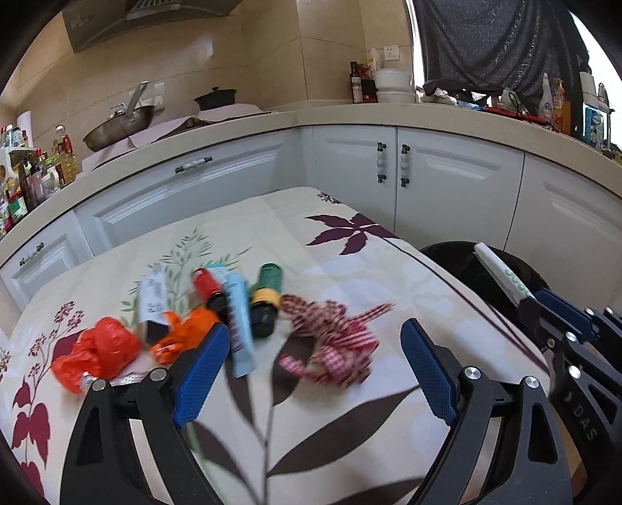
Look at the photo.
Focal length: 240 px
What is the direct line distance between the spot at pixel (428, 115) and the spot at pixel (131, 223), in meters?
Roughly 0.822 m

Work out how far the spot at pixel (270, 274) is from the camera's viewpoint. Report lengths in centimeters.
Roughly 20.9 cm

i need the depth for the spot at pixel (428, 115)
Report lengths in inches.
Roughly 17.0 in

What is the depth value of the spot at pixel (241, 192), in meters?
Roughly 0.743 m

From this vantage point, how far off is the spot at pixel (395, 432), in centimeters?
Roughly 10.6 cm

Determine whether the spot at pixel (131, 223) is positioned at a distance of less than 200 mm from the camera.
No

